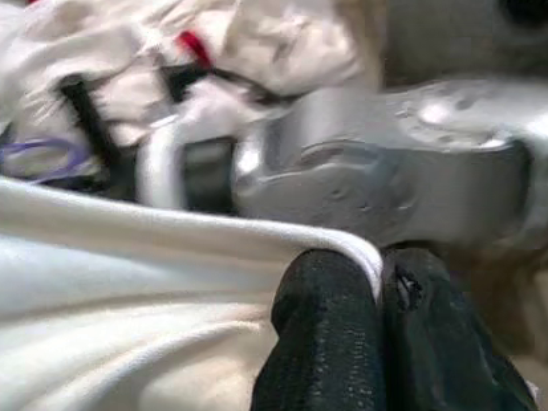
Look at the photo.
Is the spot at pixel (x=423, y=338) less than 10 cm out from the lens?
Yes.

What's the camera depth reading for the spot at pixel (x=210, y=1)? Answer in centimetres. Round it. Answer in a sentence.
From the lens, the spot at pixel (x=210, y=1) is about 54 cm away.

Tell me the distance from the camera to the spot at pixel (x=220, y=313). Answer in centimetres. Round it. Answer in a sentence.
The estimated depth of the spot at pixel (x=220, y=313) from the camera is 11 cm.

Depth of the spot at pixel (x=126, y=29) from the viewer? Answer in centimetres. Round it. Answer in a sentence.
The camera is separated from the spot at pixel (x=126, y=29) by 46 cm.

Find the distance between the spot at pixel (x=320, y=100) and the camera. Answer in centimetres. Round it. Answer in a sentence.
The distance from the camera to the spot at pixel (x=320, y=100) is 20 cm.

